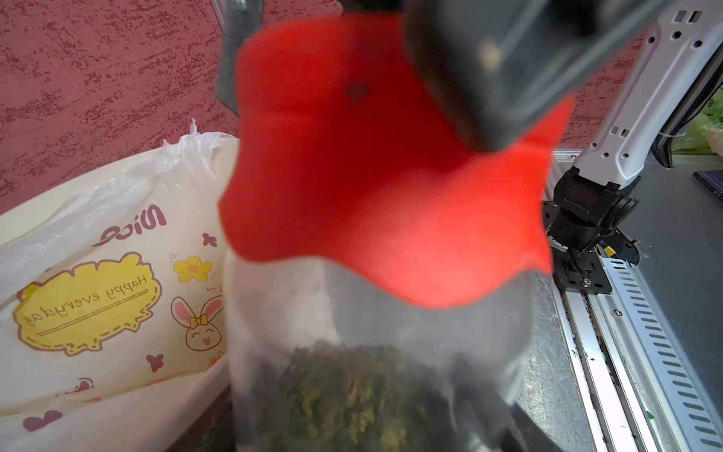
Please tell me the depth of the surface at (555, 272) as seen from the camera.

Approximately 421 millimeters.

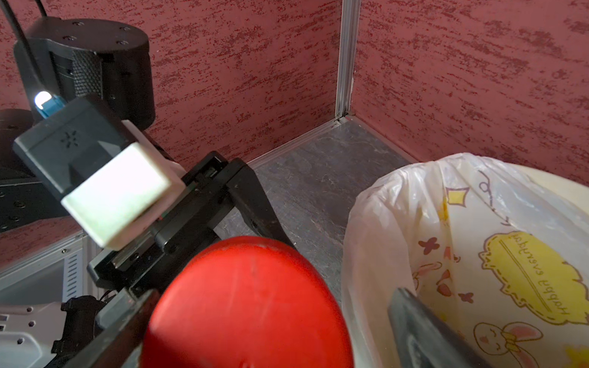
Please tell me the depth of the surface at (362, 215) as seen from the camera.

Approximately 246 millimeters.

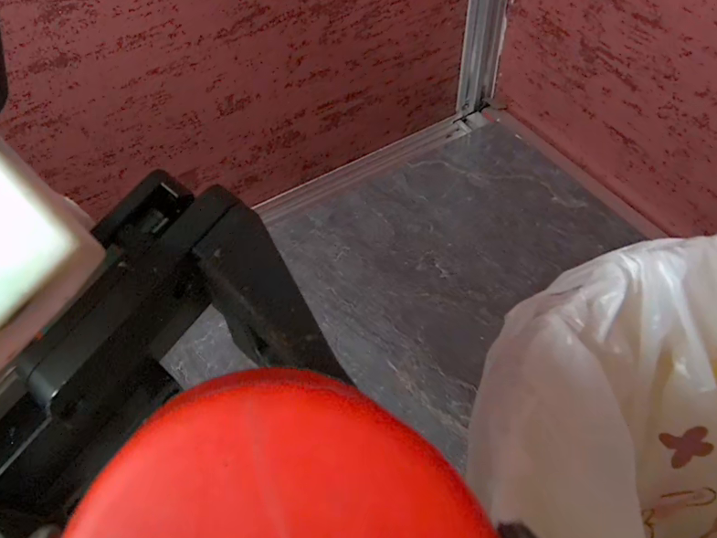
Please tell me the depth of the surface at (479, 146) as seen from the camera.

Approximately 782 millimeters.

